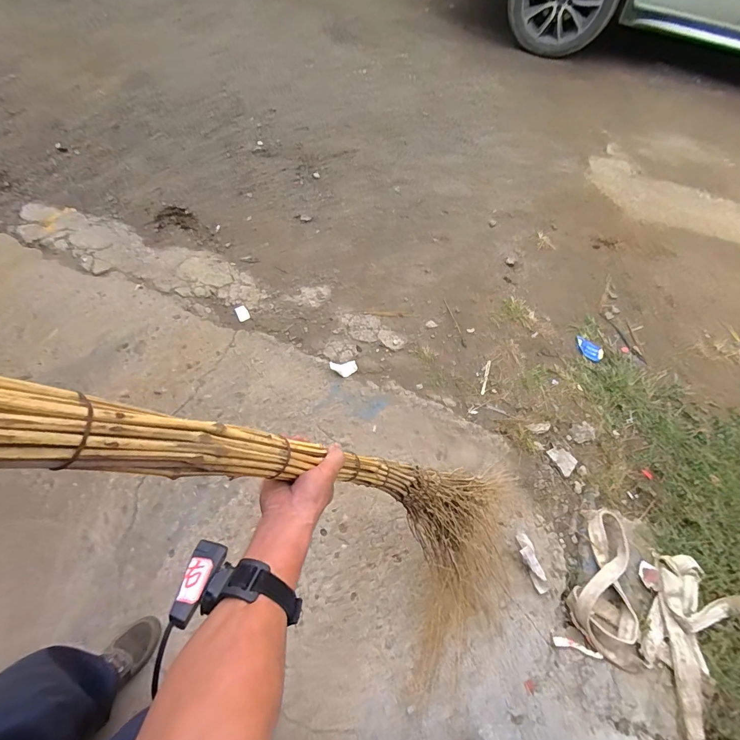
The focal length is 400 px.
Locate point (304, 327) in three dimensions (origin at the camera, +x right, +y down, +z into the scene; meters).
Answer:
(-0.259, -0.169, 1.585)

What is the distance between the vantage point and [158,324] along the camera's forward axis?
4.971 ft

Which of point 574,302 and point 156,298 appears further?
point 574,302

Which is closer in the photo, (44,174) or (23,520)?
(23,520)

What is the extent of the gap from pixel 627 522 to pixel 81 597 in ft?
5.156

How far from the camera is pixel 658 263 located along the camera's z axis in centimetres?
183.6

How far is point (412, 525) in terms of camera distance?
0.911m

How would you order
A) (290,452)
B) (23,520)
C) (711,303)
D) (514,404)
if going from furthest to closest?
(711,303) → (514,404) → (23,520) → (290,452)

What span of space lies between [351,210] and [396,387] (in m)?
0.953

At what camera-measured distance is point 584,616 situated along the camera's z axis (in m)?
1.101

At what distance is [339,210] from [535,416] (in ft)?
4.176

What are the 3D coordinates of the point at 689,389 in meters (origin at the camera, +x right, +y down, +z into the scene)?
(1.240, 0.075, 1.556)

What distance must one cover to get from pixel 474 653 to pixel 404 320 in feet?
3.698

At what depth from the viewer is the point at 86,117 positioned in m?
1.871

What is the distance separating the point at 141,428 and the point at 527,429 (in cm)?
135.2

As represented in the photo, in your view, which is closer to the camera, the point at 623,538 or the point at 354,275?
the point at 623,538

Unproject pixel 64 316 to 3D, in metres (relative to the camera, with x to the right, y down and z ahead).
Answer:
(-1.124, -0.198, 1.480)

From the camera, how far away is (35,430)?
23.7cm

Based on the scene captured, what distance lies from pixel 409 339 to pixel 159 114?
1.734 metres

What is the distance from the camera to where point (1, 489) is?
119.4 cm

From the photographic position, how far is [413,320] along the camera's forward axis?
165.0cm

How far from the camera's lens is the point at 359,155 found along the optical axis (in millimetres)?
2065

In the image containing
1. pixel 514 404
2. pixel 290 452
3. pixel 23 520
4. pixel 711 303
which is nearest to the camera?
pixel 290 452
